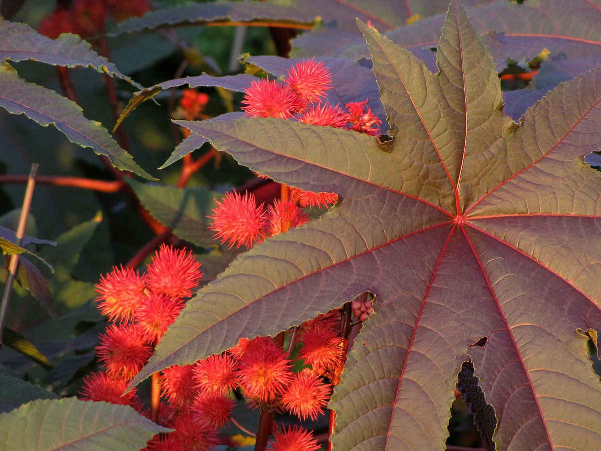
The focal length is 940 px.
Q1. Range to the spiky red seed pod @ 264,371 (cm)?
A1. 47.9

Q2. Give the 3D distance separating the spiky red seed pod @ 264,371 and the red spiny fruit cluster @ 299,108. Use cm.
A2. 14.4

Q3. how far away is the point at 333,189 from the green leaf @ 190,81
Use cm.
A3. 12.4

